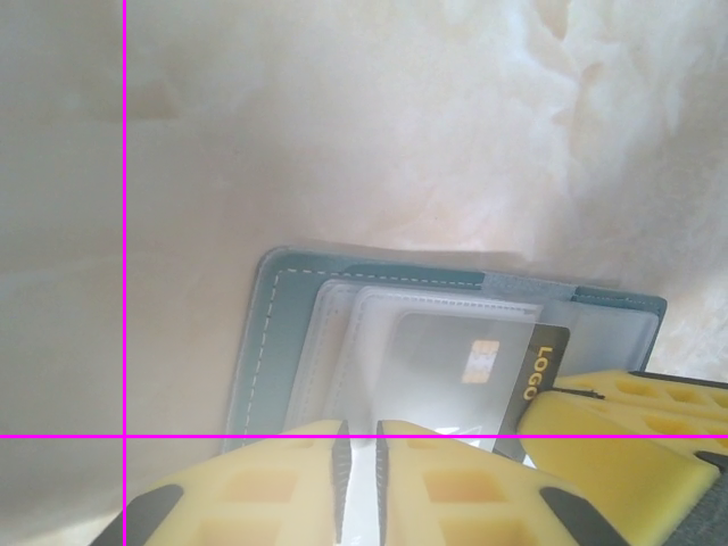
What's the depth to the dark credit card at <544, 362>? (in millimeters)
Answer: Roughly 119 mm
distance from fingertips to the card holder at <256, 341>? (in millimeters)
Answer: Roughly 31 mm
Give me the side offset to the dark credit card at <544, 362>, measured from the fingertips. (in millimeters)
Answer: Right: 49 mm
